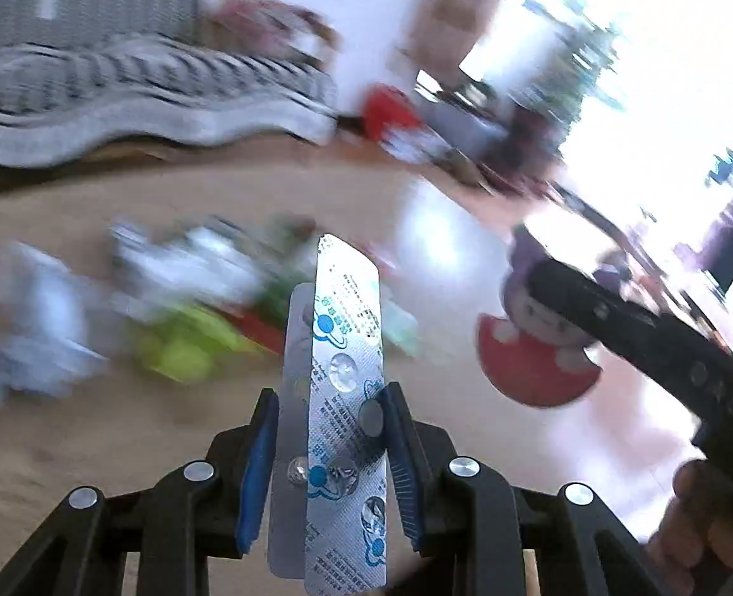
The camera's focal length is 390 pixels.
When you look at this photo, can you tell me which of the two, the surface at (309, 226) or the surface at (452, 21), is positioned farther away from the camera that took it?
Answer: The more distant is the surface at (452, 21).
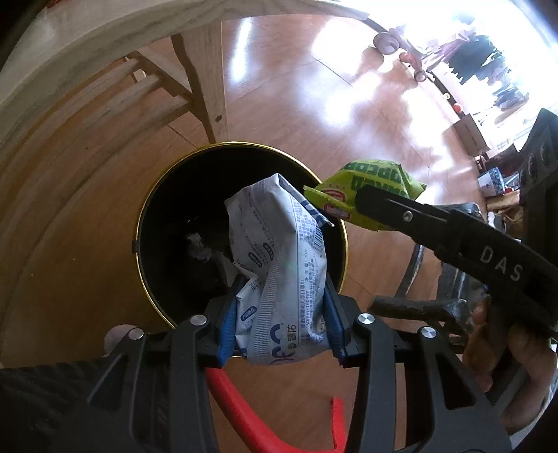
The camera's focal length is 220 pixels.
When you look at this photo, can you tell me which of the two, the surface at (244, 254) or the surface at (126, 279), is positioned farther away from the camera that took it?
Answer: The more distant is the surface at (126, 279).
